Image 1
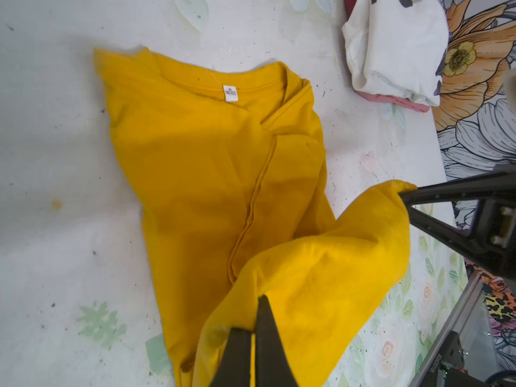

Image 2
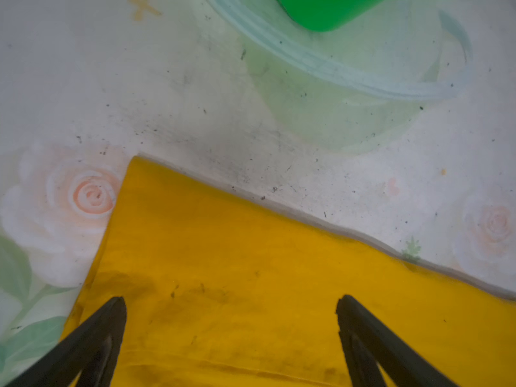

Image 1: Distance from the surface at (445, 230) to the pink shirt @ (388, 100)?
As the crow flies, the pink shirt @ (388, 100) to the surface at (445, 230) is 0.277m.
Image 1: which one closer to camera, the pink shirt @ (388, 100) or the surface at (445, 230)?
Of the pink shirt @ (388, 100) and the surface at (445, 230), the shallower in depth is the surface at (445, 230).
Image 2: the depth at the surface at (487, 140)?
From the look of it, the surface at (487, 140) is 0.248m from the camera.
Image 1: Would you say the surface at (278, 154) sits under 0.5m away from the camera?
yes
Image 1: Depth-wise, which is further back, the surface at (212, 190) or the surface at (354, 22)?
Seen from the camera, of the surface at (212, 190) and the surface at (354, 22) the further one is the surface at (354, 22).
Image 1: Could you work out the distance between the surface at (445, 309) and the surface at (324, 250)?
The distance of the surface at (445, 309) from the surface at (324, 250) is about 0.516m.
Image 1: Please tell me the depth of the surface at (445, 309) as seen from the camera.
The camera sees the surface at (445, 309) at a depth of 0.449m.
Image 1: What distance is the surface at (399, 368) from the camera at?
The surface at (399, 368) sits 0.346m from the camera.
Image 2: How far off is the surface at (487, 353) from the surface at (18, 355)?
The straight-line distance between the surface at (18, 355) and the surface at (487, 353) is 0.419m.
